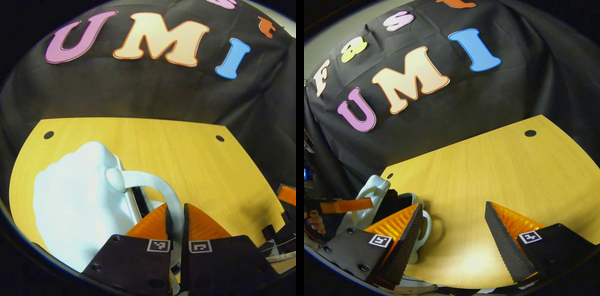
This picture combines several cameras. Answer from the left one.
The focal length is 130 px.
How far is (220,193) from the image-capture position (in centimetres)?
37.9

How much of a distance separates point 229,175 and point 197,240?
49.1 cm

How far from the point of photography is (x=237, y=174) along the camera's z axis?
1.479 feet

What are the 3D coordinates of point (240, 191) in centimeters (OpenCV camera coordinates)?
(33.7, 19.4, 38.3)

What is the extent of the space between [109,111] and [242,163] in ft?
2.360

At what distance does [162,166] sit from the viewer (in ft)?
1.494

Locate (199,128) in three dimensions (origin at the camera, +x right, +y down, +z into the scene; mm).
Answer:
(287, -129, 699)

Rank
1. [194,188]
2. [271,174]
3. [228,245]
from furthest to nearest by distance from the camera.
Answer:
[271,174] > [194,188] > [228,245]

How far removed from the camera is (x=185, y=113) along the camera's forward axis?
69.6 centimetres

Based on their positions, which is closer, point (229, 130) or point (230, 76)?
point (230, 76)

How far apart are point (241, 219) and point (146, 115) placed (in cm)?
68.2

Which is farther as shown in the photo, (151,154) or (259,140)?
(259,140)

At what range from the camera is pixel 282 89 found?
1.528 feet

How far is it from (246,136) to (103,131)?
0.956 metres

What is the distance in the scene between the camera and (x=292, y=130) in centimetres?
48.2

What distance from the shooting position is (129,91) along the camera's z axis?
1.813 feet

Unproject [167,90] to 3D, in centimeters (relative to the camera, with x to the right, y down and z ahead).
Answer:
(7.9, -31.1, 57.1)

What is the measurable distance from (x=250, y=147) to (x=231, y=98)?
534mm

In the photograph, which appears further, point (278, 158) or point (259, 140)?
point (259, 140)

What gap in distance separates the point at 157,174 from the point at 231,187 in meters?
0.284

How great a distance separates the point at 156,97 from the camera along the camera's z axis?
23.54 inches

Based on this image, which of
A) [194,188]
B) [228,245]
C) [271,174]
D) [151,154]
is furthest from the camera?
[271,174]

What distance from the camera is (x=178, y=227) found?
9.4 cm
